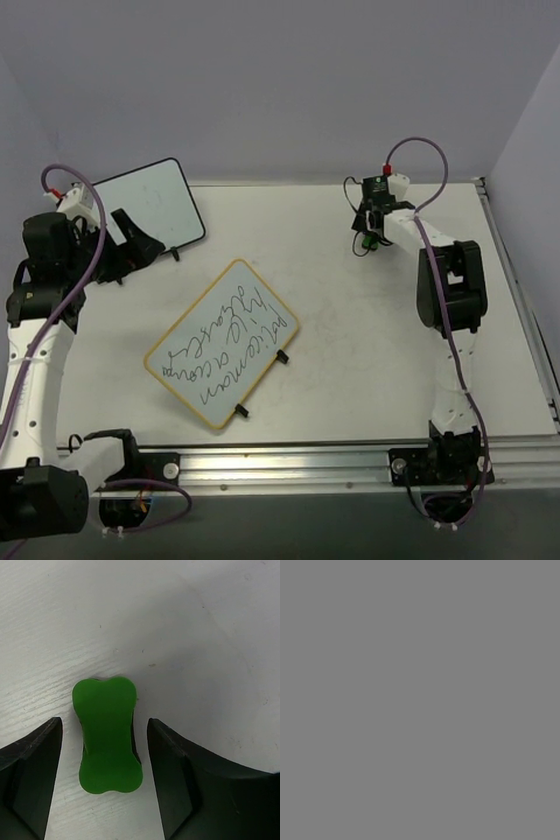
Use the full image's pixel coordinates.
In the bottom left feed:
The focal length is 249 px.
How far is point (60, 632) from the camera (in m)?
0.163
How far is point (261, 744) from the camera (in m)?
0.160
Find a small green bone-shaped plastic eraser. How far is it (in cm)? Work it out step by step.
Position in the image: (107, 746)
Endpoints: (103, 680), (112, 790)
Apparent size = √((112 − 103)² + (790 − 680)²) = 110 px
True size ≈ 6.8 cm
Depth = focal length × true size ÷ apparent size = 249 × 6.8 ÷ 110 = 15.4 cm
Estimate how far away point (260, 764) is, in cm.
16.1
